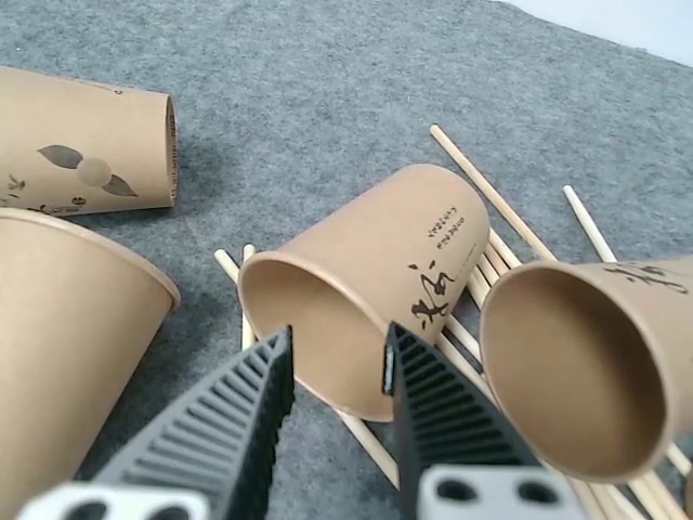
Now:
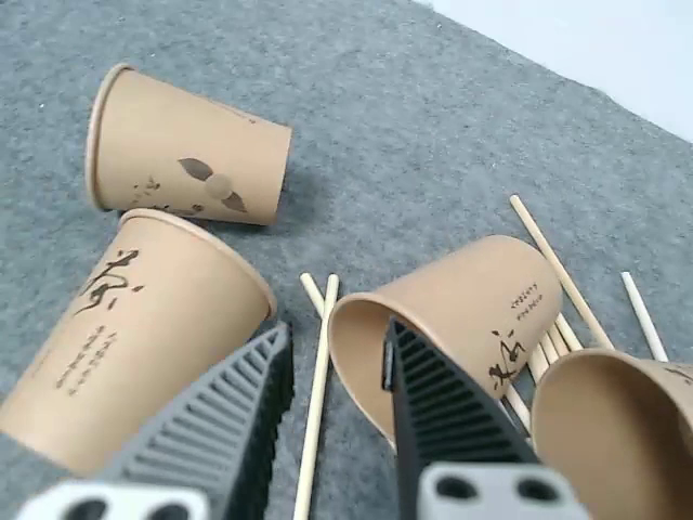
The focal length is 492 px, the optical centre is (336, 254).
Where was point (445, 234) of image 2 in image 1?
[367, 180]
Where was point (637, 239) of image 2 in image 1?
[567, 147]
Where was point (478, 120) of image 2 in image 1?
[386, 56]
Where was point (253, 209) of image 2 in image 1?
[143, 191]
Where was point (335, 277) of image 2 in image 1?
[250, 248]
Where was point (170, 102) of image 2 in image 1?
[17, 89]
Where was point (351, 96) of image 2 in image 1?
[246, 54]
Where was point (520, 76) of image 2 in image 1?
[423, 2]
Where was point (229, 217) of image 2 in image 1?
[120, 205]
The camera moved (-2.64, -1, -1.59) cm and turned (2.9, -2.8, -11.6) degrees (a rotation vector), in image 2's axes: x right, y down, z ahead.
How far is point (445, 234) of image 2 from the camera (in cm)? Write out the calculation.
Match in image 1: (367, 180)
Lens distortion: small
Without the rotation = (367, 180) rotated by (-2.9, 2.8, 11.6) degrees = (403, 215)
Parallax in x = 403 - 445 = -42 px
Pixels from centre = 403 - 336 = 67 px
Depth = (focal length * move right - pixels from centre * move ahead) / parallax = (492 * (-2.64) - 67 * (-1.59)) / (-42) = (-1298.88 - (-106.53)) / (-42) = -1192.35 / (-42) = 28.4 cm
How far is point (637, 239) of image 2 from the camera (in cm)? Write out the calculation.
Match in image 1: (567, 147)
Lens distortion: small
Without the rotation = (567, 147) rotated by (-2.9, 2.8, 11.6) degrees = (610, 222)
Parallax in x = 610 - 637 = -27 px
Pixels from centre = 610 - 336 = 274 px
Depth = (focal length * move right - pixels from centre * move ahead) / parallax = (492 * (-2.64) - 274 * (-1.59)) / (-27) = (-1298.88 - (-435.66)) / (-27) = -863.22 / (-27) = 32.0 cm
